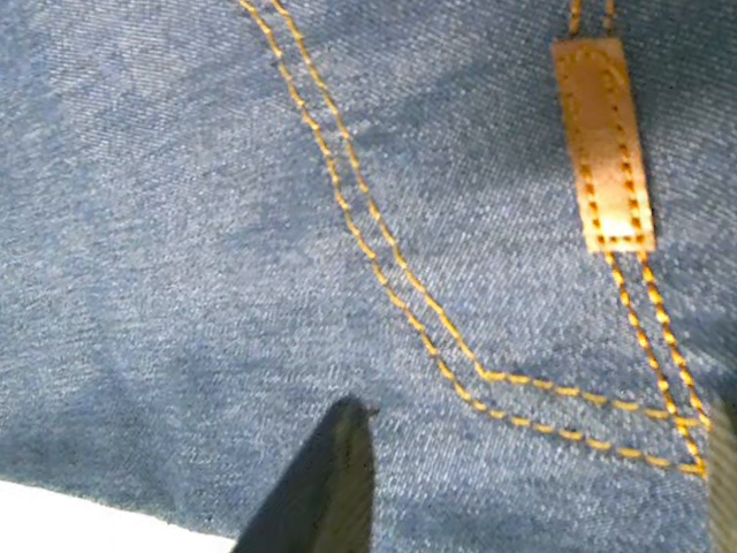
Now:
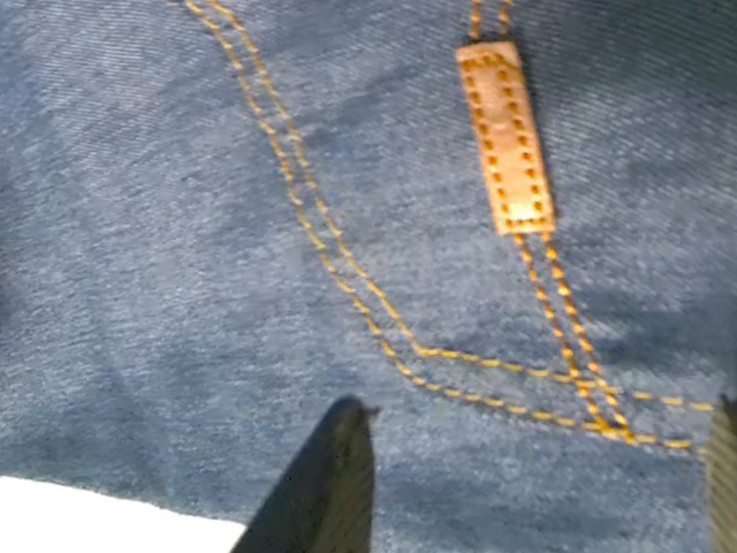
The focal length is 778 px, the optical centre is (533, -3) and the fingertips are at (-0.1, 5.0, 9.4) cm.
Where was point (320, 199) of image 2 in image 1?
[373, 204]
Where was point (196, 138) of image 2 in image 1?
[223, 131]
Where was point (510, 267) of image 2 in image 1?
[597, 288]
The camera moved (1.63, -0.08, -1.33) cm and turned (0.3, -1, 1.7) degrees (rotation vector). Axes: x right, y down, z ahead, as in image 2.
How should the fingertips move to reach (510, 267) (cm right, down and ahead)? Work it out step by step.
Same point in image 1: (597, 288)
Lens distortion: small
With the camera's turn undone = (597, 288) rotated by (-0.3, 1, -1.7) degrees = (620, 291)
Parallax in x = 620 − 510 = 110 px
Pixels from centre = 620 − 533 = 87 px
Depth = (focal length × move right − pixels from centre × move ahead) / parallax = (778 × 1.63 − 87 × (-1.33)) / 110 = (1268.14 − (-115.71)) / 110 = 1383.85 / 110 = 12.6 cm
Right of the camera ≈ -0.4 cm
Down from the camera ≈ 4.1 cm
From the fingertips = (right, down, depth) − fingertips = (-0.4, 4.1, 12.6) − (-0.1, 5.0, 9.4) = (-0.3, -0.9, 3.2) cm
Would closing now pinch that exact spot? no
